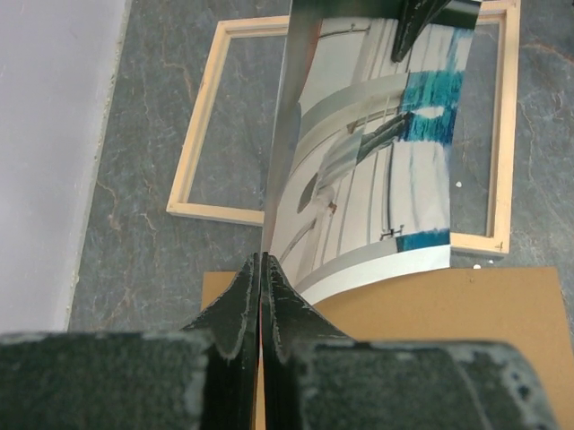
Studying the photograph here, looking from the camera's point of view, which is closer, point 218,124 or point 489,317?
point 489,317

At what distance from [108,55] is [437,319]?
707 millimetres

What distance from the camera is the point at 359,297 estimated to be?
0.460 m

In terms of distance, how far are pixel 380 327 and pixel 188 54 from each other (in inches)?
21.22

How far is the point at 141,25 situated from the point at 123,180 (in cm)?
31.9

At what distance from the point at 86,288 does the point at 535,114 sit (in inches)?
25.92

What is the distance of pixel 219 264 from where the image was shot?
0.532 metres

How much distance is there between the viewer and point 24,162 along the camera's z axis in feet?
1.759

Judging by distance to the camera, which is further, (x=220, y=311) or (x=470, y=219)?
(x=470, y=219)

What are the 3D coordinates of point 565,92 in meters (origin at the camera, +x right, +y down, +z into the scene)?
(0.333, -0.147, 0.480)

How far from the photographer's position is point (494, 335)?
1.374ft

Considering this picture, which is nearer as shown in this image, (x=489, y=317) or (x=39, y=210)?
(x=489, y=317)

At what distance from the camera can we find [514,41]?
0.503 metres

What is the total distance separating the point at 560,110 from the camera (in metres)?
0.475

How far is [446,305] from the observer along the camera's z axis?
0.439 m

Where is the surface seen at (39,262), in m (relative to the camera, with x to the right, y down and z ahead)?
(-0.366, 0.071, 0.552)

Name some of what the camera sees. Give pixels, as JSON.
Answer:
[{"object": "sheet", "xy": [364, 161]}]

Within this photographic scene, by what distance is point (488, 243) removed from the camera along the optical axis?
43.6 centimetres
